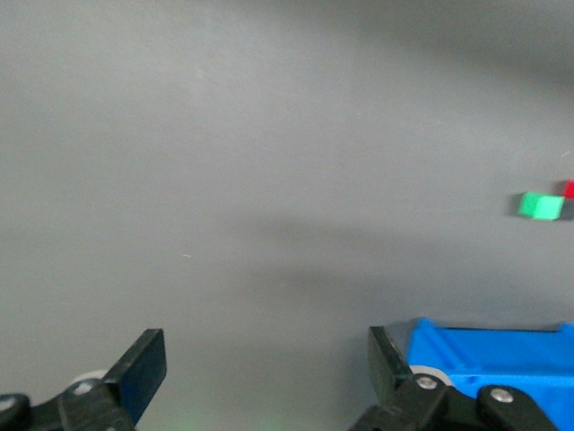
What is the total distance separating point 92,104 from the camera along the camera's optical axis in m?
0.478

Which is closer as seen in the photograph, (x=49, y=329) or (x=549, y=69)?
(x=549, y=69)

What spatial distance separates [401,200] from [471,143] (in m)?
0.136

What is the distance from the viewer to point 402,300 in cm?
58.9

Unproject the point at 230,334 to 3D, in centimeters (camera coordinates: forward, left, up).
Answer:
(58.3, 9.9, -19.3)

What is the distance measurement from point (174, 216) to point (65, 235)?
16.6cm

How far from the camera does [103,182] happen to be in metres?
0.506

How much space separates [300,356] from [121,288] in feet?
1.042

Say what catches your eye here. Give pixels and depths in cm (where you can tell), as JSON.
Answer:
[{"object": "green cube", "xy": [540, 205], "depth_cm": 53.7}, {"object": "red cube", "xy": [569, 189]}]

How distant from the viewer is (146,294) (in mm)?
554

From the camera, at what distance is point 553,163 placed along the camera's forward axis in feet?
1.795

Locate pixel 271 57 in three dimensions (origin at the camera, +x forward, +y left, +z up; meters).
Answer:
(0.479, 0.026, 0.224)

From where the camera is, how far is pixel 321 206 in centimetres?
53.8

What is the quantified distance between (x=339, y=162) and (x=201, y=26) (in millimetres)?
266

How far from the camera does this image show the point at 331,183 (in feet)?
1.739

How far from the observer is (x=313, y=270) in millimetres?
564

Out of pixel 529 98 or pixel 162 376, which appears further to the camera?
pixel 529 98

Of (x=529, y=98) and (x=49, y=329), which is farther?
(x=49, y=329)
